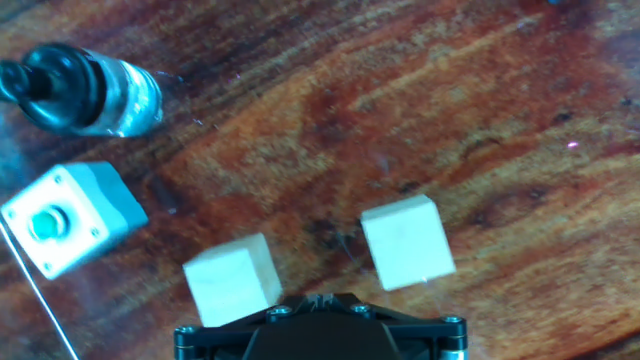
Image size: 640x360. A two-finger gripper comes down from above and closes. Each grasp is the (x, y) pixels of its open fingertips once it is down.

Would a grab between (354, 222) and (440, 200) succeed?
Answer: Yes

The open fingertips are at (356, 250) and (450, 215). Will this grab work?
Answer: Yes

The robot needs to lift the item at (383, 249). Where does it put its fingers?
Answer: [[359, 252], [450, 224]]

